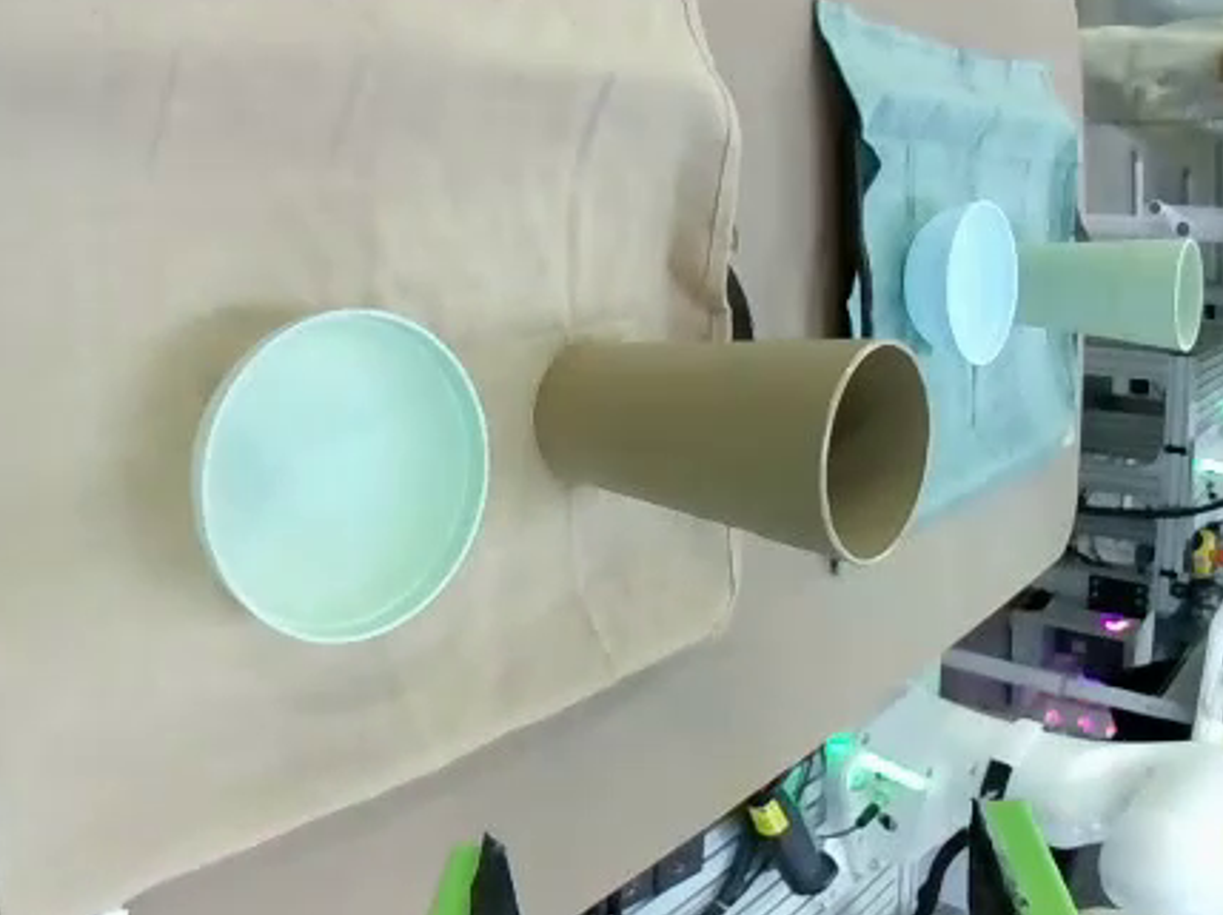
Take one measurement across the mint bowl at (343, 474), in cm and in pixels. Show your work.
True span ≈ 11.9 cm
Edge pixels: (340, 312), (340, 642)
Apparent span = 642 - 312 = 330 px
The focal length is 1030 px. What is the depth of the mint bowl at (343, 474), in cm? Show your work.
Depth = focal length × true span / apparent span = 1030 × 11.9 / 330 = 37.1 cm
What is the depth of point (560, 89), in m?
0.45
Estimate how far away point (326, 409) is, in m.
0.36
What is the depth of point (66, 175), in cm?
28.3
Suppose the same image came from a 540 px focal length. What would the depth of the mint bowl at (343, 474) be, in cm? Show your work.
Depth = focal length × true span / apparent span = 540 × 11.9 / 330 = 19.5 cm
